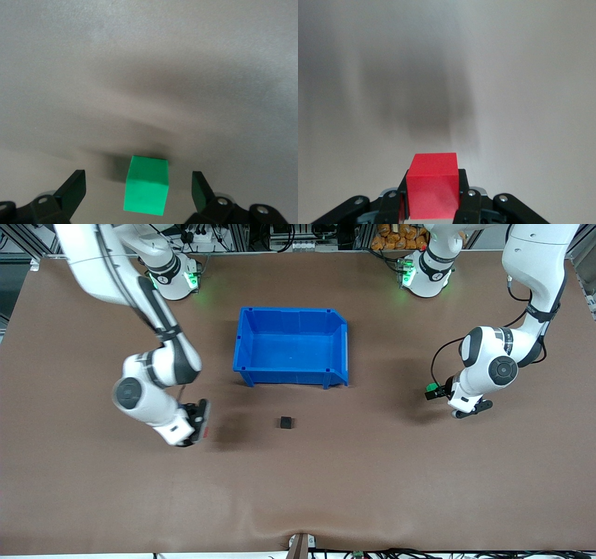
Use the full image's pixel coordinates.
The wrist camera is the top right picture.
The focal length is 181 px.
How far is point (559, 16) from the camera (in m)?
0.232
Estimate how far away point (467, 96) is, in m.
0.232
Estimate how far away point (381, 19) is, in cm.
23.0
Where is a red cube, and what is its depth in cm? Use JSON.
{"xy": [433, 187], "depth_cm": 12.0}
